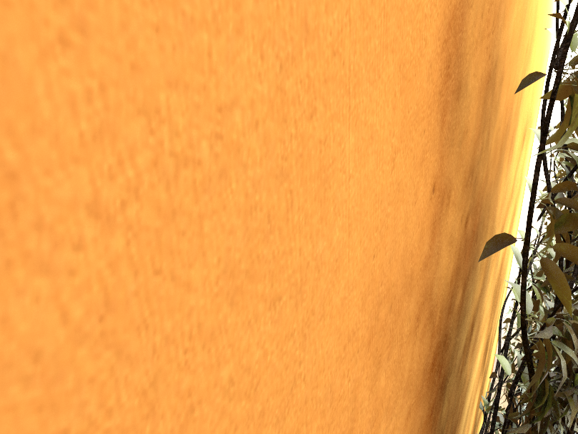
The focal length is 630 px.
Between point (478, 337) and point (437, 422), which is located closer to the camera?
point (437, 422)

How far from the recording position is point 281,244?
0.35 meters

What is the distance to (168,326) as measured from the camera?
25 cm

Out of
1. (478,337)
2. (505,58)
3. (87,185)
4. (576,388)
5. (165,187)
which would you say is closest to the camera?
(87,185)

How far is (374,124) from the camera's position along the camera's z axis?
0.48 meters

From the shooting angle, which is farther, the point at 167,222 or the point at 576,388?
the point at 576,388

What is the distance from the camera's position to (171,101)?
229mm

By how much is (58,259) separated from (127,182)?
4 centimetres

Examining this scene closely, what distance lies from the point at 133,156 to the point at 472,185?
980 millimetres

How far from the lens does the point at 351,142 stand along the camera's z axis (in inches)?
17.0

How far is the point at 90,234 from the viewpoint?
200 mm

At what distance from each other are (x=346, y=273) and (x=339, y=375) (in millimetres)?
88

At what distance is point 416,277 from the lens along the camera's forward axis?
749 millimetres

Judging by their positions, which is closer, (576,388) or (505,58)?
(576,388)

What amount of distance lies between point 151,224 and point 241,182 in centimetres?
7

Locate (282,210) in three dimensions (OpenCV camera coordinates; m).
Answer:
(0.00, 0.00, 0.34)

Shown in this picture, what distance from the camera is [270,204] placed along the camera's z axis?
32 centimetres

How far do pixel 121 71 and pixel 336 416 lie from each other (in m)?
0.39

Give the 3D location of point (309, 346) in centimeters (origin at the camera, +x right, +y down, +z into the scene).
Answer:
(1, 9, 42)

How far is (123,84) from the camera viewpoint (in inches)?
8.0

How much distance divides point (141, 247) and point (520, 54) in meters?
1.57

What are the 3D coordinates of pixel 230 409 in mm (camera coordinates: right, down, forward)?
(-30, 97, 320)

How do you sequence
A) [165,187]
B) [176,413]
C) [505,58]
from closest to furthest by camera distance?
[165,187] → [176,413] → [505,58]
